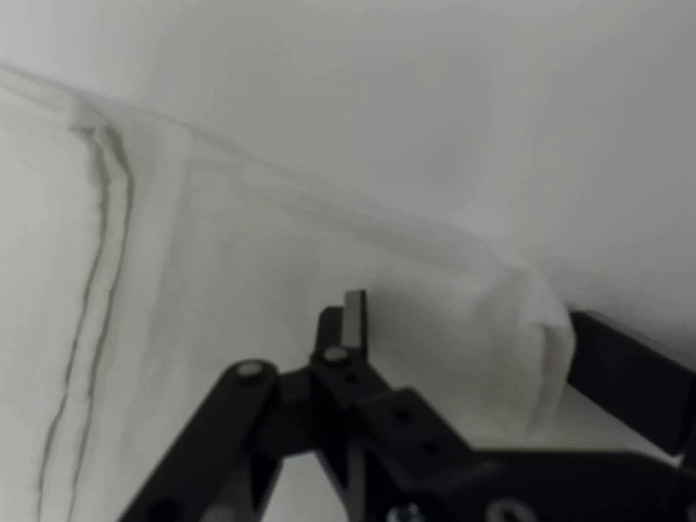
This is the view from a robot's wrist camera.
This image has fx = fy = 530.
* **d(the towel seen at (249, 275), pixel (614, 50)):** 130 mm
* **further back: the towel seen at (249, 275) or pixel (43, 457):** pixel (43, 457)
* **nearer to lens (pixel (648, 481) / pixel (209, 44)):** pixel (648, 481)
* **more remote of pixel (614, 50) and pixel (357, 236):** pixel (357, 236)
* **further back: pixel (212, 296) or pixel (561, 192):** pixel (212, 296)
